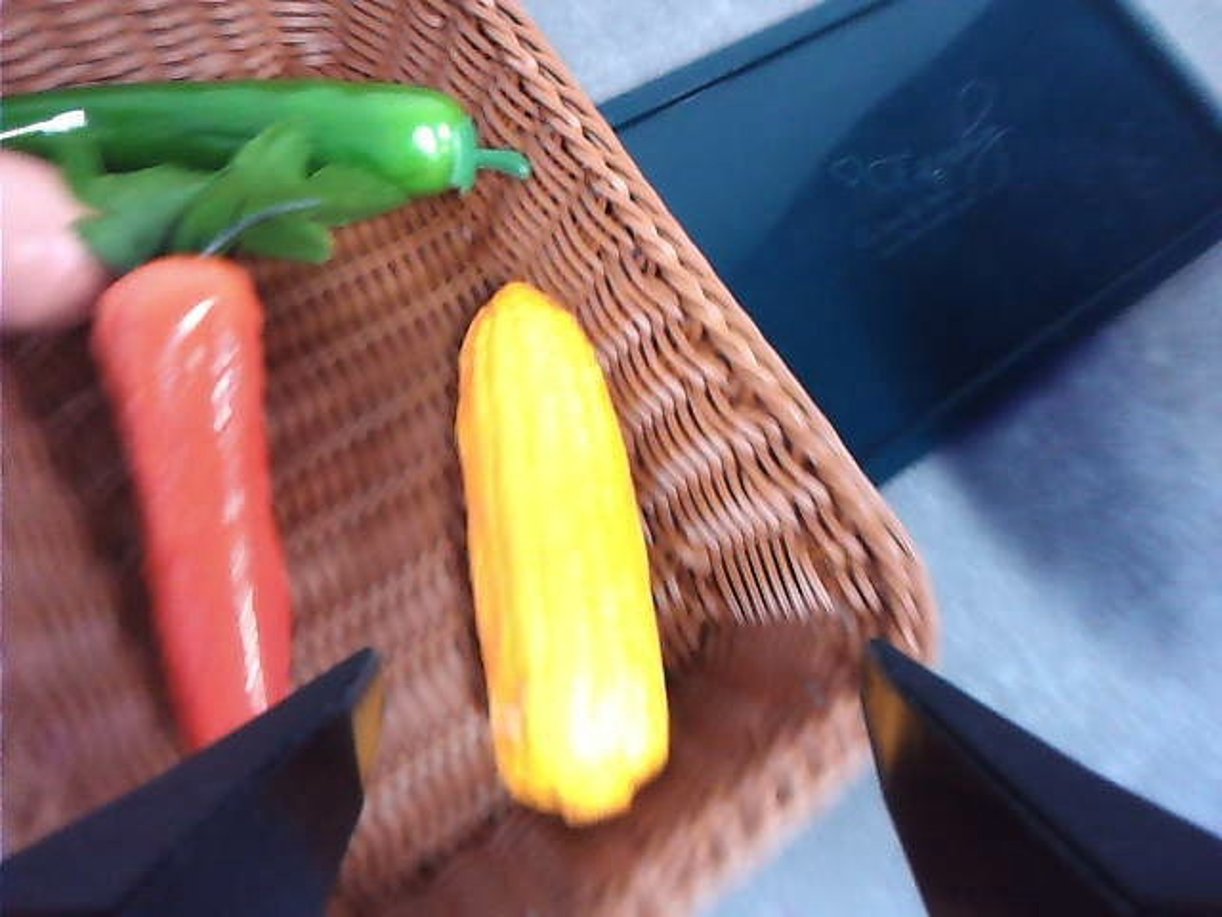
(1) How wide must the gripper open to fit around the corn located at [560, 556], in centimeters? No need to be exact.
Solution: About 5 centimeters, judging by the image.
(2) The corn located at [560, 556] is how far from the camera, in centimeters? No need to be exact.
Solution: The depth is 21 centimeters.
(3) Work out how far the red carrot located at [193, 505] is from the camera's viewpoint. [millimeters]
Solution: About 211 millimeters.
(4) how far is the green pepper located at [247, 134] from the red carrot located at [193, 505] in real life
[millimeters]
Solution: Around 102 millimeters, point to point.
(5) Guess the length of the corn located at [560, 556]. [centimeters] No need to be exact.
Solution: Probably 14 centimeters.
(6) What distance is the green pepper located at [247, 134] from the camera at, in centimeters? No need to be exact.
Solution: It's 24 centimeters away.
